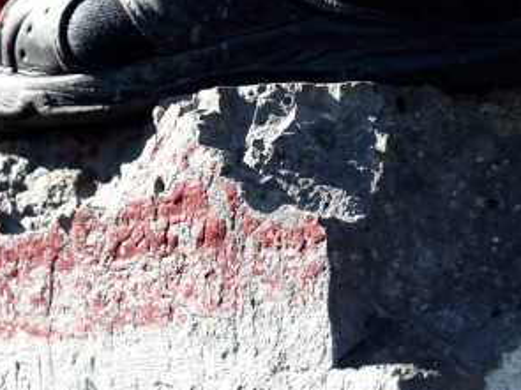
how far away is the dark sock from the camera in this shot
(in centimetres)
=> 111.5 cm
